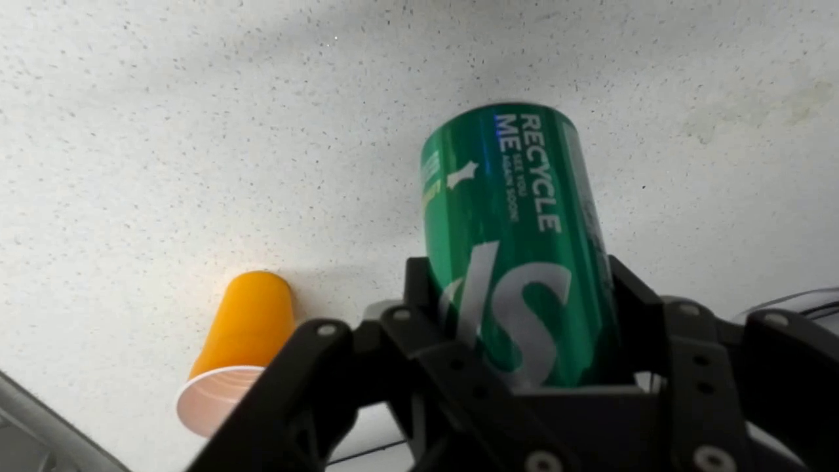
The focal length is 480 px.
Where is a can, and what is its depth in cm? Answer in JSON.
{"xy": [510, 189], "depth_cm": 13.8}
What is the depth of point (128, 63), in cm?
30.9
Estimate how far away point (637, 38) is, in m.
0.358
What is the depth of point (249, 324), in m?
0.361
